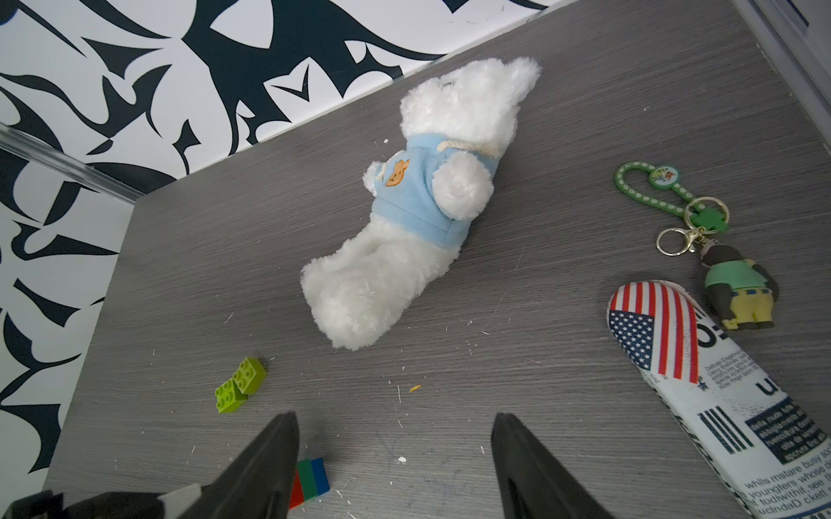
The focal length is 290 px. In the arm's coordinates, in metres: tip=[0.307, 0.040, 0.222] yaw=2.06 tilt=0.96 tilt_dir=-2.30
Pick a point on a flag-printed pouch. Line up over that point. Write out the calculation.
Flag-printed pouch: at (742, 451)
Where the gripper would land: (502, 409)
Offset right in the image ≈ 0.147 m
Offset up in the image ≈ -0.018 m
Image right, in the arm's axes = (cos(yaw), sin(yaw)) = (cos(2.06), sin(2.06)) = (-0.470, 0.883)
Image up, in the arm's axes = (-sin(yaw), cos(yaw)) = (-0.883, -0.470)
Move = offset right × image right + offset up × image up = 0.147 × (-0.470, 0.883) + (-0.018) × (-0.883, -0.470) = (-0.053, 0.138) m
Goal = tip + move = (0.307, 0.040) + (-0.053, 0.138) = (0.254, 0.178) m
Length of the move = √((-0.053)² + 0.138²) = 0.148 m
Lined up already (within 0.02 m)? 0.148 ≥ 0.02, so no
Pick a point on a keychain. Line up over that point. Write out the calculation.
Keychain: at (742, 290)
Where the gripper would land: (502, 409)
Offset right in the image ≈ 0.183 m
Offset up in the image ≈ 0.077 m
Image right, in the arm's axes = (cos(yaw), sin(yaw)) = (cos(2.06), sin(2.06)) = (-0.470, 0.883)
Image up, in the arm's axes = (-sin(yaw), cos(yaw)) = (-0.883, -0.470)
Move = offset right × image right + offset up × image up = 0.183 × (-0.470, 0.883) + 0.077 × (-0.883, -0.470) = (-0.154, 0.125) m
Goal = tip + move = (0.307, 0.040) + (-0.154, 0.125) = (0.153, 0.165) m
Length of the move = √((-0.154)² + 0.125²) = 0.198 m
Lined up already (within 0.02 m)? 0.198 ≥ 0.02, so no
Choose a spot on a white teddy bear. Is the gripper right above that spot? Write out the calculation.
White teddy bear: at (385, 282)
Where the gripper would land: (502, 409)
Offset right in the image ≈ -0.063 m
Offset up in the image ≈ 0.089 m
Image right, in the arm's axes = (cos(yaw), sin(yaw)) = (cos(2.06), sin(2.06)) = (-0.470, 0.883)
Image up, in the arm's axes = (-sin(yaw), cos(yaw)) = (-0.883, -0.470)
Move = offset right × image right + offset up × image up = -0.063 × (-0.470, 0.883) + 0.089 × (-0.883, -0.470) = (-0.049, -0.097) m
Goal = tip + move = (0.307, 0.040) + (-0.049, -0.097) = (0.258, -0.057) m
Length of the move = √((-0.049)² + (-0.097)²) = 0.109 m
Lined up (within 0.02 m)? 0.109 ≥ 0.02, so no
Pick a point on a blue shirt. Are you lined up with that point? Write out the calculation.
Blue shirt: at (405, 204)
Where the gripper would land: (502, 409)
Offset right in the image ≈ -0.054 m
Offset up in the image ≈ 0.167 m
Image right, in the arm's axes = (cos(yaw), sin(yaw)) = (cos(2.06), sin(2.06)) = (-0.470, 0.883)
Image up, in the arm's axes = (-sin(yaw), cos(yaw)) = (-0.883, -0.470)
Move = offset right × image right + offset up × image up = -0.054 × (-0.470, 0.883) + 0.167 × (-0.883, -0.470) = (-0.122, -0.126) m
Goal = tip + move = (0.307, 0.040) + (-0.122, -0.126) = (0.185, -0.086) m
Length of the move = √((-0.122)² + (-0.126)²) = 0.175 m
Lined up (within 0.02 m)? 0.175 ≥ 0.02, so no
